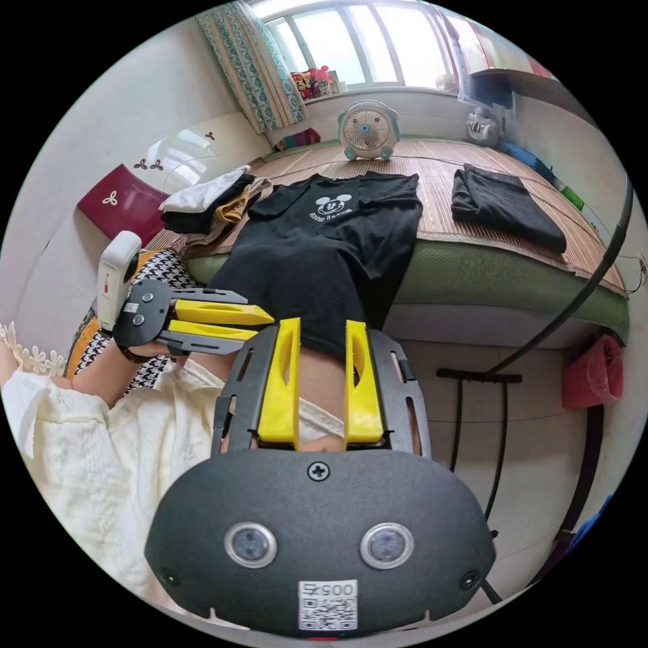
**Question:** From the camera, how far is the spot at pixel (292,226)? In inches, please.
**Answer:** 24.2

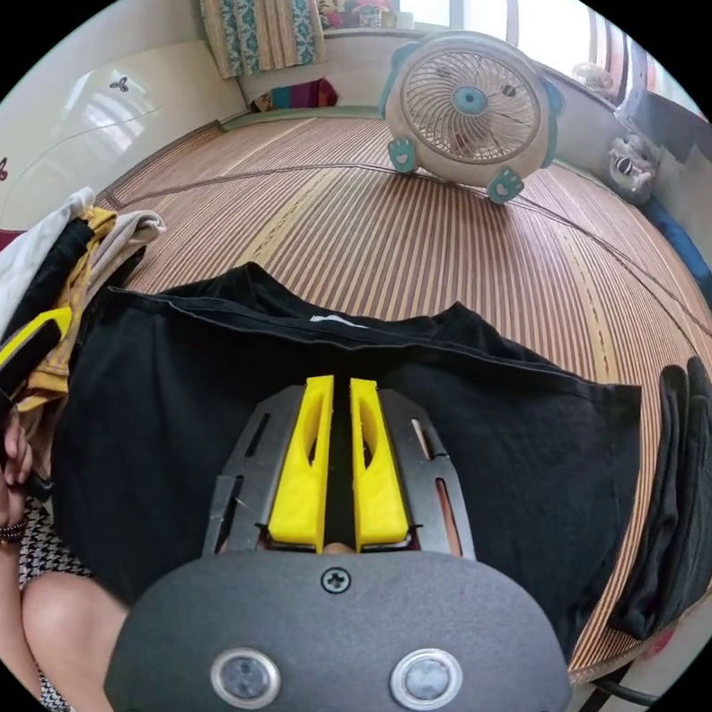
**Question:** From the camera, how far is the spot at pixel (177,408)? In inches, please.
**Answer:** 8.7

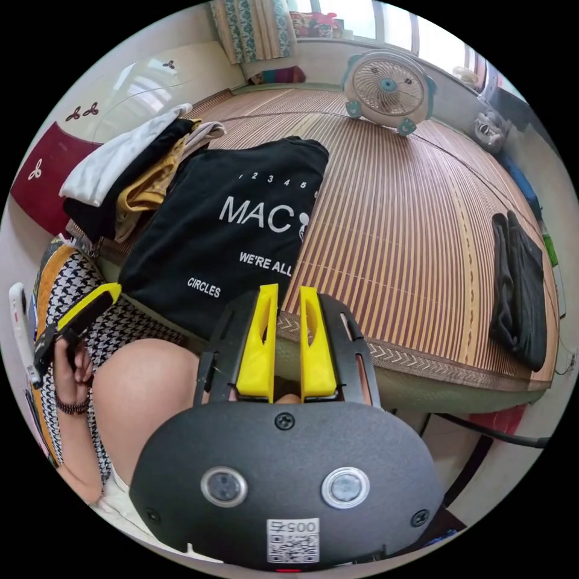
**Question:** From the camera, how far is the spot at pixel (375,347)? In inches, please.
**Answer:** 9.3

